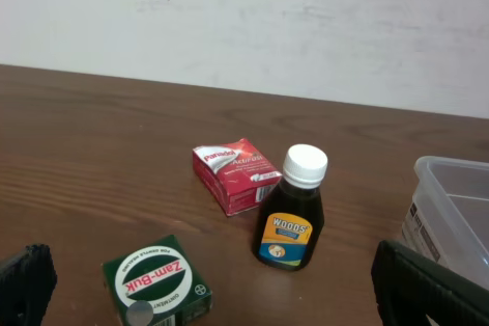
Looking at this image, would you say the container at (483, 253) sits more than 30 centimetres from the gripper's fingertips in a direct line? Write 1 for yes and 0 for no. 0
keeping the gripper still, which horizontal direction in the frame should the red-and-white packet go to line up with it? left
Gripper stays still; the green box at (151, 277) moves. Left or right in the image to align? right
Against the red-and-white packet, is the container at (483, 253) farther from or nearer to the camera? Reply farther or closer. closer
